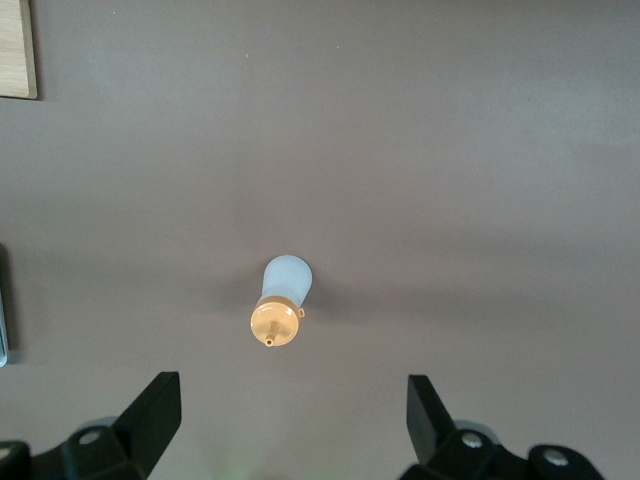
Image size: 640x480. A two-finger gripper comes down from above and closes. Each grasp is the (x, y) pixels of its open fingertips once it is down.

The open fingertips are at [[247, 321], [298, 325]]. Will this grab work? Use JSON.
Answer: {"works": true}

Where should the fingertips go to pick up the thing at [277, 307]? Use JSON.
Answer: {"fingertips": [[248, 317], [299, 330]]}

